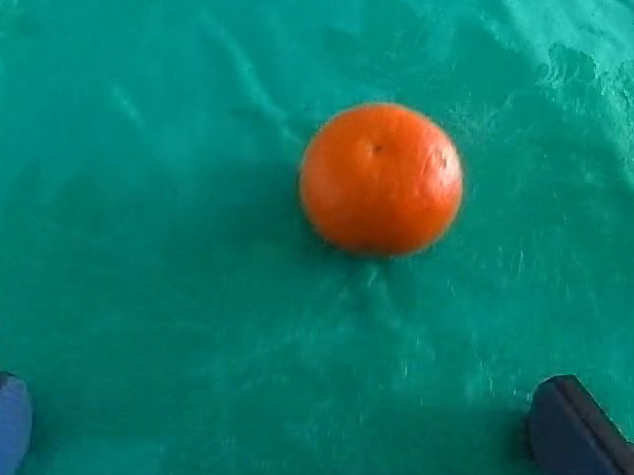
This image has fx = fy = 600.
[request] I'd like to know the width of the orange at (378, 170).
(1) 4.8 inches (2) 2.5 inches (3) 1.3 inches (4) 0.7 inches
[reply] 3
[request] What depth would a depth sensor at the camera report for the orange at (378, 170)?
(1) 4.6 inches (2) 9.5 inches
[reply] 1
